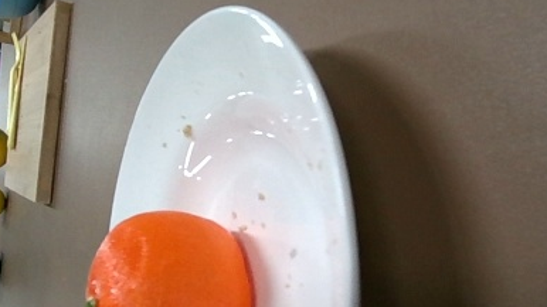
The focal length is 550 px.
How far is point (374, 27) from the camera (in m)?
0.192
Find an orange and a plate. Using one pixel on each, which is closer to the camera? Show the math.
Orange: pixel (169, 289), depth ≈ 19.9 cm
Plate: pixel (231, 143), depth ≈ 24.7 cm
Compare the depths: 19.9 < 24.7
Closer to the camera: orange
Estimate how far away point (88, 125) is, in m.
0.518
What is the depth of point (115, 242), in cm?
21.4
